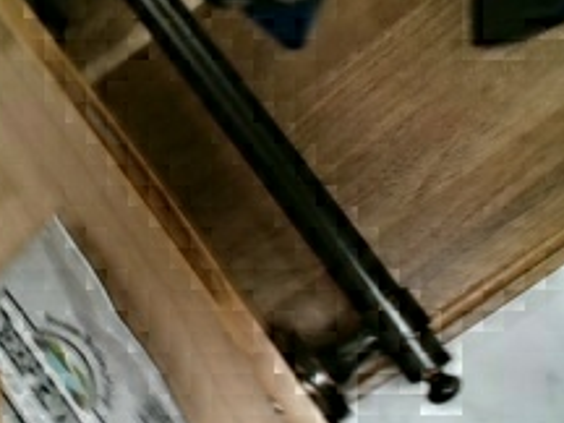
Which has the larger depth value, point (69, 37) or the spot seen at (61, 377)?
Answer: point (69, 37)
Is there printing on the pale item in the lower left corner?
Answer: Yes, the pale item in the lower left has printing on it.
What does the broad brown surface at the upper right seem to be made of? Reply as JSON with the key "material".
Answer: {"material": "wood"}
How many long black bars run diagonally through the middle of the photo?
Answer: There is one long black bar running diagonally through the middle.
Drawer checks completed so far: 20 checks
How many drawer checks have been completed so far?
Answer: So far, 20 checks have been completed.
